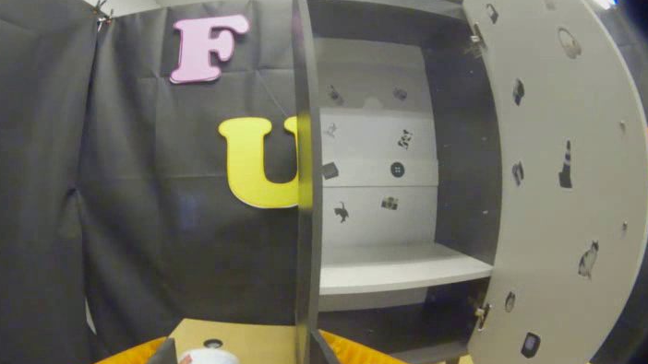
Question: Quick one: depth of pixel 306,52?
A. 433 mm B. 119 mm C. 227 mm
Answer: A

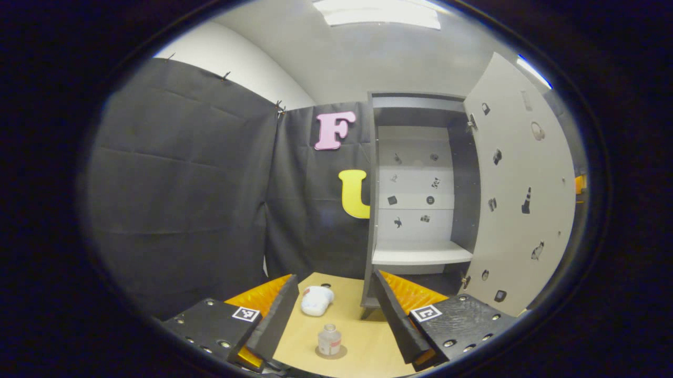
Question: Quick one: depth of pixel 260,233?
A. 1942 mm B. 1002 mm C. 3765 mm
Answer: B

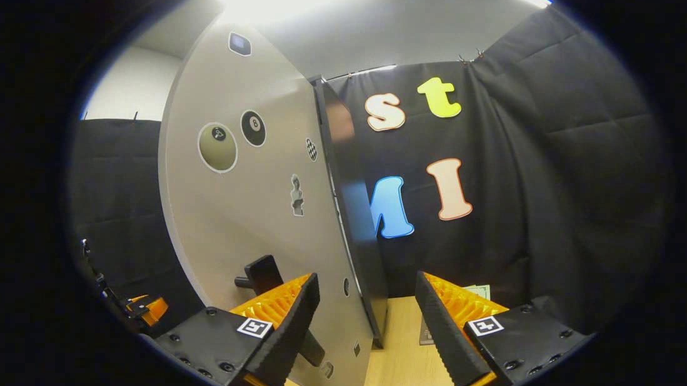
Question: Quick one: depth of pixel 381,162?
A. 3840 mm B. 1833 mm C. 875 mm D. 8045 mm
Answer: C

